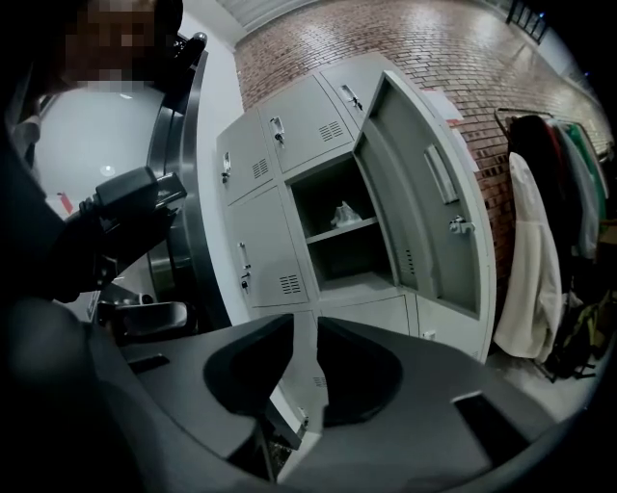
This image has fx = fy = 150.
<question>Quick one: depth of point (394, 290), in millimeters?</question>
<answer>Around 374 mm.</answer>
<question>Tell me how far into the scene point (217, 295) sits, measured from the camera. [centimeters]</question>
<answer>It's 48.8 cm away.</answer>
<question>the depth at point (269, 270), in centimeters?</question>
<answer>Close to 52.5 cm.</answer>
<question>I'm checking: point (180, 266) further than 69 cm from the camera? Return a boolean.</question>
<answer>False</answer>
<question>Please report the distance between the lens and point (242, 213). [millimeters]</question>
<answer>About 559 mm.</answer>
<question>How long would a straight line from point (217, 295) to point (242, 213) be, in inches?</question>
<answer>Looks like 13.3 in.</answer>
